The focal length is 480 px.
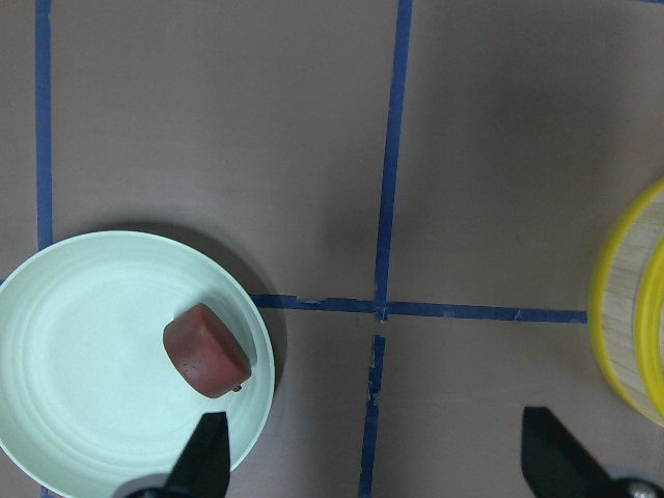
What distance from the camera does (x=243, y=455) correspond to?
342mm

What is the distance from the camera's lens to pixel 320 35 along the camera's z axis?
333mm

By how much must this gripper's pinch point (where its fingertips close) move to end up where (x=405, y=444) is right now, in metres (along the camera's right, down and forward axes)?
(0.043, 0.095, 0.218)

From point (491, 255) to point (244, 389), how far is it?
20.8 centimetres

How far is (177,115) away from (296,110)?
0.082m

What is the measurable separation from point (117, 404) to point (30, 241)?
13.2cm

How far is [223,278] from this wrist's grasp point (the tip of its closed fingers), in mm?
192

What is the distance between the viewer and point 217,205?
0.344 metres

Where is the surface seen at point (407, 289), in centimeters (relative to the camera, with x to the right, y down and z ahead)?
(5.4, 2.9, 36.2)

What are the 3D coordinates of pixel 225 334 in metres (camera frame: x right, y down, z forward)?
(-0.075, 0.057, 0.329)

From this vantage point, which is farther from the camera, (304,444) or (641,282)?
(304,444)

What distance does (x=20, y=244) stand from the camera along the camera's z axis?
339mm

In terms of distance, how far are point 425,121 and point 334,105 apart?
0.218 feet

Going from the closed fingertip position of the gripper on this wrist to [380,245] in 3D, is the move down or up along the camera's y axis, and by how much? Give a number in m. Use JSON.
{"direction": "up", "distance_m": 0.062}

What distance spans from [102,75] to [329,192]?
174 mm

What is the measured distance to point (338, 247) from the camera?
0.354 m

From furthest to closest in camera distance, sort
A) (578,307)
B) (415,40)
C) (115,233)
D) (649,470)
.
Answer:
(649,470) → (578,307) → (415,40) → (115,233)

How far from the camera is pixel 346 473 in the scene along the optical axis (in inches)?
14.91

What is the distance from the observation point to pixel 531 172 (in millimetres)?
356

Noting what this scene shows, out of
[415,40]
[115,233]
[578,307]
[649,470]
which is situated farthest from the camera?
[649,470]

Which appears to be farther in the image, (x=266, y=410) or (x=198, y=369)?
(x=266, y=410)

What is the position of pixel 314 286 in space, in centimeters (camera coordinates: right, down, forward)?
(-1.5, 2.7, 35.7)

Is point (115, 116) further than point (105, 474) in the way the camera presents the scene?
No

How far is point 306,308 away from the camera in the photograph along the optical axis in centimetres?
35.8

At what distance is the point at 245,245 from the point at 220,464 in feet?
0.736

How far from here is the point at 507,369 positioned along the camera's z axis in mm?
376

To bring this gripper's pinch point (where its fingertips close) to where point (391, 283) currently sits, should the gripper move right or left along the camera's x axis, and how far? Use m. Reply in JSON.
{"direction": "right", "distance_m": 0.030}
